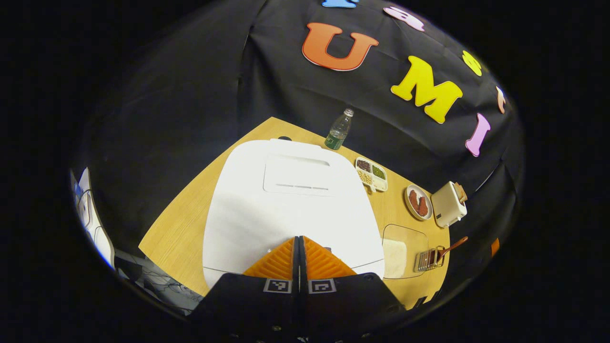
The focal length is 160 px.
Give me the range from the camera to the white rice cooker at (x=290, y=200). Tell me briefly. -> Around 199 mm.
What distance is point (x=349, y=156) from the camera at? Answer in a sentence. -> I'd say 555 mm.
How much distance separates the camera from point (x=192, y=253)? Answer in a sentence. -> I'd say 207 mm.
